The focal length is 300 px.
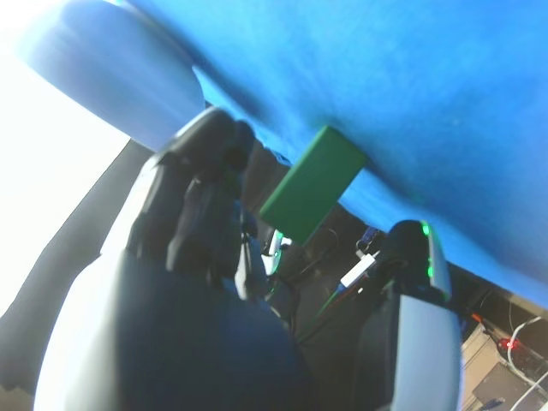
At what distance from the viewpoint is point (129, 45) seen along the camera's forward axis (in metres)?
0.149

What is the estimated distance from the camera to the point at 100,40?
144 mm

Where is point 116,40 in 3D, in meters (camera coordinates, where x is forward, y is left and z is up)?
(0.146, 0.085, 0.099)

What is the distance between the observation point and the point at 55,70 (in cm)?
14.3

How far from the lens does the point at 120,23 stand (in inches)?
5.70

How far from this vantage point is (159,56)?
0.520 ft

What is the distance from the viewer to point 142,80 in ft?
0.519

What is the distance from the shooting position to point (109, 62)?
149 millimetres

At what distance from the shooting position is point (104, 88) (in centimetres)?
15.3

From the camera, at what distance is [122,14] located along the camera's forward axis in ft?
0.475
